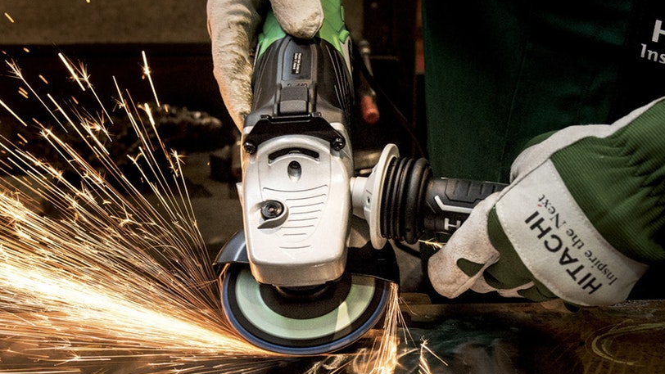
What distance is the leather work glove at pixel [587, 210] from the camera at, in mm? approximately 490 mm
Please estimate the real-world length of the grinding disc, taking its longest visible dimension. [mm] approximately 121 mm
